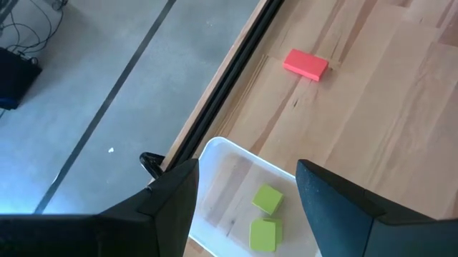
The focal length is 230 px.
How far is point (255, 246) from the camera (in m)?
0.259
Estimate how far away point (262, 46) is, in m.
0.400
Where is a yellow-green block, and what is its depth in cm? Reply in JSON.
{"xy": [268, 198], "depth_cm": 29.8}
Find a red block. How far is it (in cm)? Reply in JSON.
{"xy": [303, 63], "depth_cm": 35.2}
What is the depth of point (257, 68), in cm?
39.2
